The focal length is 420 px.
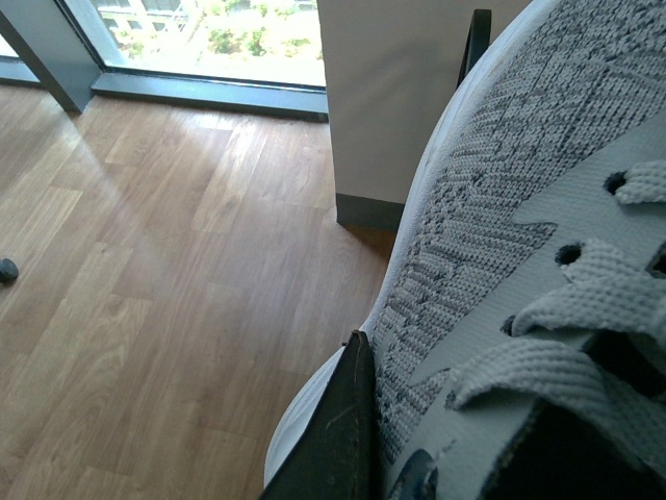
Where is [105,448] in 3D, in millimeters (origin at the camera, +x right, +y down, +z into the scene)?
(-400, 341, 727)

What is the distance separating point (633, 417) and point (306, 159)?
40.59 inches

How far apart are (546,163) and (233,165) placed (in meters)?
1.044

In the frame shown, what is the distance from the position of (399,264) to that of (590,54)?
0.059 meters

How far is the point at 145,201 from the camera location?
1017 mm

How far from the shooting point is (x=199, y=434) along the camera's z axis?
724 millimetres

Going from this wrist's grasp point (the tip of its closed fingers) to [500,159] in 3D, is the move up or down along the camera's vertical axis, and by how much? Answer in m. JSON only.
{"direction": "up", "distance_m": 0.041}

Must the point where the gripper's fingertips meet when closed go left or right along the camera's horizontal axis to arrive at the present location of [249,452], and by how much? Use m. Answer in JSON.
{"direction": "left", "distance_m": 0.150}

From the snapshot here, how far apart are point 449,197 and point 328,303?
74.5 centimetres

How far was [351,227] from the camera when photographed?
0.922 m

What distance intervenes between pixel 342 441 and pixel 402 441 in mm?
11

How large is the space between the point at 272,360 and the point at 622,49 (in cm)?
75.6

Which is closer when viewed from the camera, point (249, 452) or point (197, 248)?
point (249, 452)

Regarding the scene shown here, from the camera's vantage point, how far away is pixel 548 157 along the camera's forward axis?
78 mm

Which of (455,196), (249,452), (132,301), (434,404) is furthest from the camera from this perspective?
(132,301)

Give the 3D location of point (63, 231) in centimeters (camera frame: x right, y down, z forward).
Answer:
(-64.5, -5.7, 99.0)

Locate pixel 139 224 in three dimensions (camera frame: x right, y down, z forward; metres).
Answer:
(-0.456, -0.073, 0.981)

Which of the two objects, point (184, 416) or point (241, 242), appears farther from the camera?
point (241, 242)

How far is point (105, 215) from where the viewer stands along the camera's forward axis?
3.300ft

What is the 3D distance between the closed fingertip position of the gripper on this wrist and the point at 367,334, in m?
0.005

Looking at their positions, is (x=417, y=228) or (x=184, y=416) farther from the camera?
(x=184, y=416)

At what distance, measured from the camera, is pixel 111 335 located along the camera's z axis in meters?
0.836

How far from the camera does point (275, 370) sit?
2.522 feet

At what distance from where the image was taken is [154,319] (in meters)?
0.846

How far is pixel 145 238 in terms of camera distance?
0.959 m

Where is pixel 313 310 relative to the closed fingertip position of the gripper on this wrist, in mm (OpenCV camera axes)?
(-45, 89, 722)

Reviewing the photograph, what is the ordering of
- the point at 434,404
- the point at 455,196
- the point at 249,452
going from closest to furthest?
1. the point at 434,404
2. the point at 455,196
3. the point at 249,452
